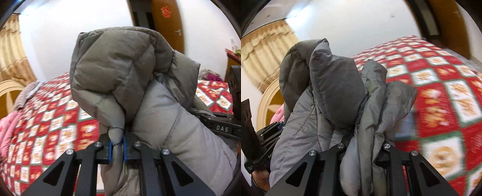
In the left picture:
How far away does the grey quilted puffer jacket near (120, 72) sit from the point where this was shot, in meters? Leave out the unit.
0.088

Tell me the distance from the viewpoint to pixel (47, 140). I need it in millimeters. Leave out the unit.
281

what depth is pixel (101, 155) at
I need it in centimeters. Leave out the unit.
6.6

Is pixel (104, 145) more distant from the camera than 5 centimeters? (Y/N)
Y.

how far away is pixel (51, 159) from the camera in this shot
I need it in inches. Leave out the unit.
8.3

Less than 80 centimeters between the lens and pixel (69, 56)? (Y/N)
N.

